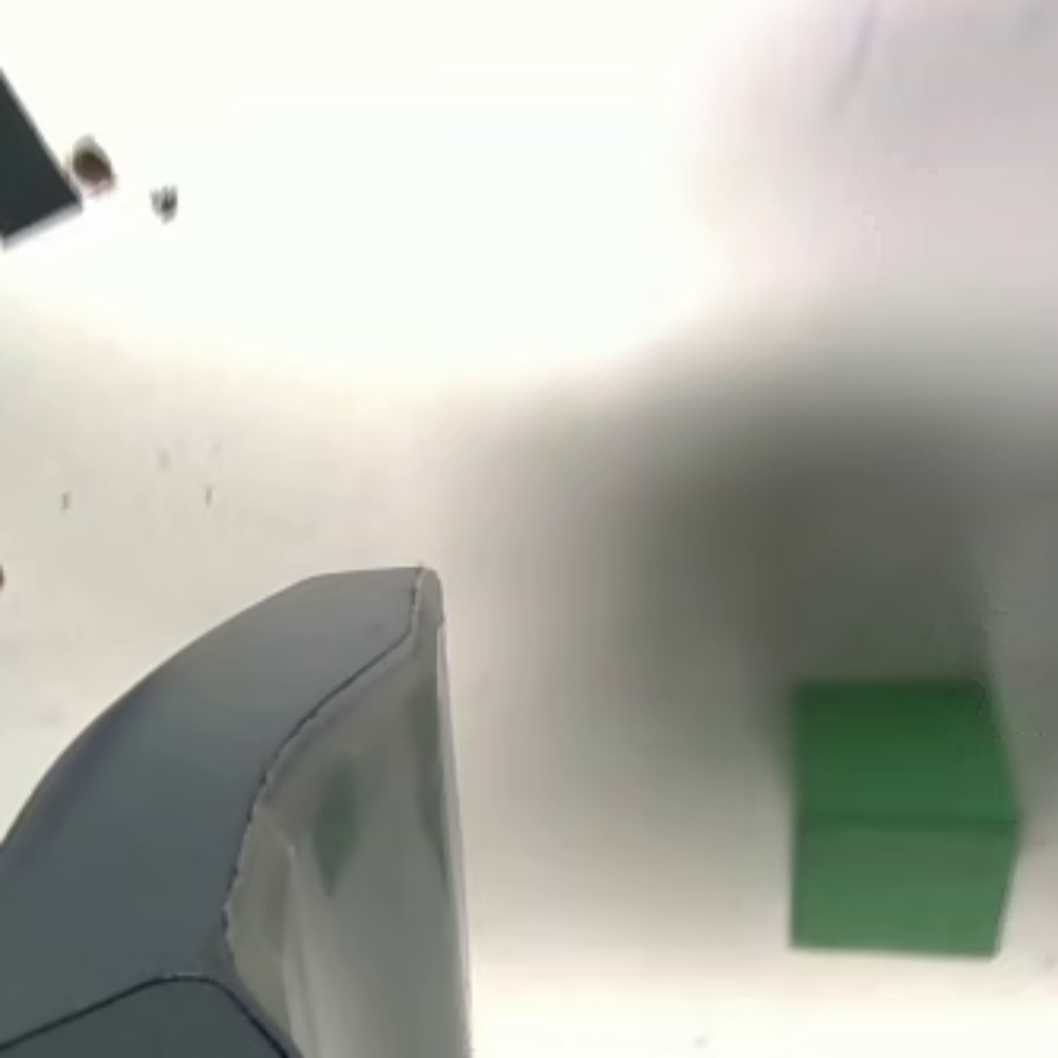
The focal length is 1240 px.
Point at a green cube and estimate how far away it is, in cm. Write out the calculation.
Pixel: (901, 815)
Opposite edges: (904, 679), (904, 951)
Size in pixels = 951 - 679 = 272 px
Actual size ~ 5.5 cm
Distance from the camera = focal length * actual size / size in pixels = 1240 * 5.5 / 272 = 25.1 cm
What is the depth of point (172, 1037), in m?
0.07
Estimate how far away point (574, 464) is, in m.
0.24
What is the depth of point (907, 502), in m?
0.23
